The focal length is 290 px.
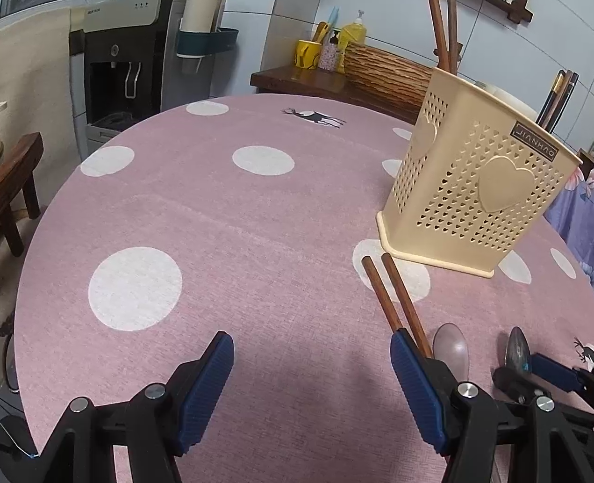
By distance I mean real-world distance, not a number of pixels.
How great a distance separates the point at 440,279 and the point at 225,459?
0.215 metres

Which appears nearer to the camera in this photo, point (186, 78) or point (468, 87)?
point (468, 87)

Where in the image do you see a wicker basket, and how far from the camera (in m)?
(387, 72), 0.619 m

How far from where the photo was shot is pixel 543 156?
0.486 ft

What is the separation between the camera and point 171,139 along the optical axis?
319 millimetres

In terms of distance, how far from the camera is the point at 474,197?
186 millimetres

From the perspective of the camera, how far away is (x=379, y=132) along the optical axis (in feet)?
1.580

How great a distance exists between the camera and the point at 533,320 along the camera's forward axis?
211 millimetres

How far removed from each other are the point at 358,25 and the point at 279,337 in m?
1.110

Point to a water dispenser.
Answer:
(125, 54)

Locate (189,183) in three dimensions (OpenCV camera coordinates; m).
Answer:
(-0.103, -0.056, 0.258)

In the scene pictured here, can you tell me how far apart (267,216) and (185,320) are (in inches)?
4.52

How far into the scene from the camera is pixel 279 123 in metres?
0.409

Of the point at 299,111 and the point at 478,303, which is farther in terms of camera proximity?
the point at 299,111

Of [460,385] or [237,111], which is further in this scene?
[237,111]

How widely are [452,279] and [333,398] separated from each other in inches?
6.33

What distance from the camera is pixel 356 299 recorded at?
195 mm

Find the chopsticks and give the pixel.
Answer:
(405, 300)

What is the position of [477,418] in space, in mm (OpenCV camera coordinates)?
(48, 47, 55)

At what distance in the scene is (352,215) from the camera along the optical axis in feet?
0.878
